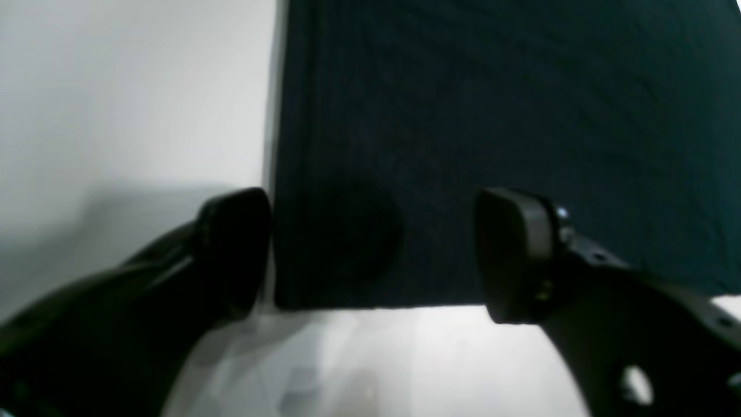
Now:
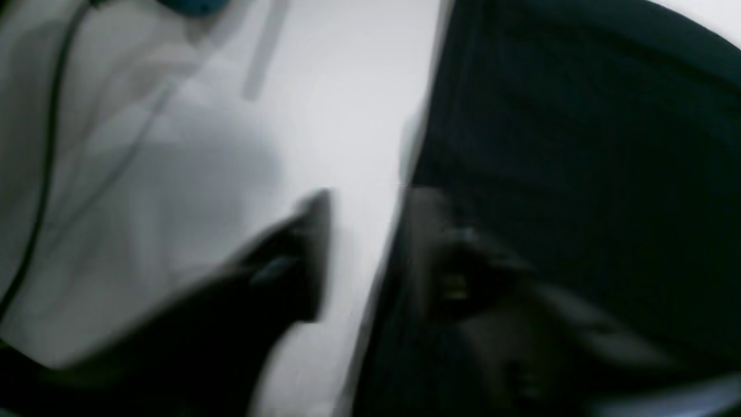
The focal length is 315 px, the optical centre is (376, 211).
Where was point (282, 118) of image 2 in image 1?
out of view
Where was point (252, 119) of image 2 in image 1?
out of view
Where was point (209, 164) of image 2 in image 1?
out of view
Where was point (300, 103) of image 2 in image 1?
out of view
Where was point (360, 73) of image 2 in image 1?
out of view
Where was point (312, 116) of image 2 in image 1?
out of view
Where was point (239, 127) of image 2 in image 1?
out of view
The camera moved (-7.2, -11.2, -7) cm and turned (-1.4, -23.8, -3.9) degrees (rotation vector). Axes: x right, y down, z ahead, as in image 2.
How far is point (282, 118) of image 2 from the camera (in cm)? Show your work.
In image 1: out of view, so can't triangulate
Depth ≈ 20.6 cm
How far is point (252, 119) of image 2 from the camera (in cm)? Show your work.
In image 1: out of view, so can't triangulate
Depth ≈ 20.6 cm
